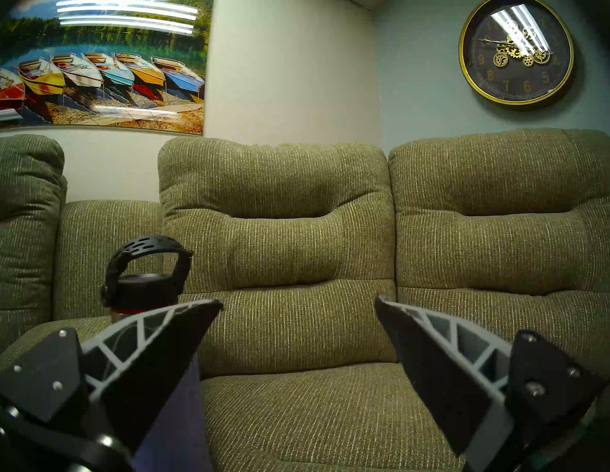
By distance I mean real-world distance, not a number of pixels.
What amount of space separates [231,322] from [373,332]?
0.358m

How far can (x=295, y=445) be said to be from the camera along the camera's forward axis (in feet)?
1.079

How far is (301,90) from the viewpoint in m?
1.311

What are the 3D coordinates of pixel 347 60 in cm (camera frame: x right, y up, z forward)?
(28.2, 112.9, 147.9)

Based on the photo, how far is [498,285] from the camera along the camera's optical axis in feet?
1.829

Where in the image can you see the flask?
(146, 277)

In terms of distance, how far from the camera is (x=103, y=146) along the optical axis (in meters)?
0.837

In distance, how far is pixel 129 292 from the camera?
14.9 centimetres

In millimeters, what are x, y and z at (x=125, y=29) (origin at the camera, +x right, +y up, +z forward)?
(-774, 905, 817)

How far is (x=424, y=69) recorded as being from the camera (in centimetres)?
131.3

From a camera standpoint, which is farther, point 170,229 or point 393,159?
point 393,159

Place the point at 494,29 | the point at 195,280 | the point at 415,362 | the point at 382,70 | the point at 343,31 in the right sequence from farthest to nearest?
the point at 382,70
the point at 343,31
the point at 494,29
the point at 195,280
the point at 415,362

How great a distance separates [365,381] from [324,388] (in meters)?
0.097

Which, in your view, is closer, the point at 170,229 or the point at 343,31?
the point at 170,229

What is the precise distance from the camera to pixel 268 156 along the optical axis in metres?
0.716

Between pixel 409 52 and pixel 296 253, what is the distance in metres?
1.548

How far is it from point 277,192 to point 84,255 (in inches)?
21.76

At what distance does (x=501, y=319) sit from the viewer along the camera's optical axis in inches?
19.90
